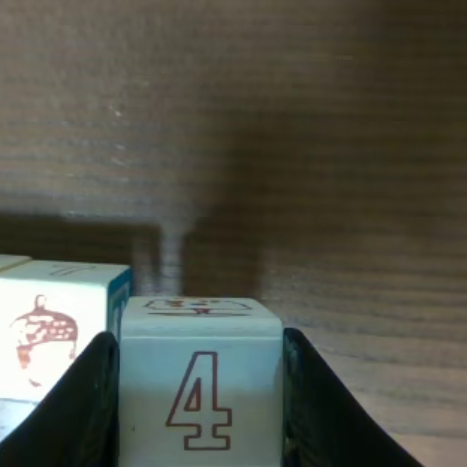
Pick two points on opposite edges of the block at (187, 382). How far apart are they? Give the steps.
Real size ≈ 2.8 cm
Opposite edges: (120, 382), (280, 382)
Size in pixels = 280 − 120 = 160 px
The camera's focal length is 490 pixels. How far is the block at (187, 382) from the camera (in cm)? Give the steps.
Distance = focal length × real size ÷ size in pixels = 490 × 2.8 ÷ 160 = 8.6 cm
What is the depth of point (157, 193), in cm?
14.5
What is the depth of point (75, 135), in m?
0.15
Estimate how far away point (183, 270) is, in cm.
14.4
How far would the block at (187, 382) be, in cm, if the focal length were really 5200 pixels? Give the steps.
Distance = focal length × real size ÷ size in pixels = 5200 × 2.8 ÷ 160 = 91.0 cm
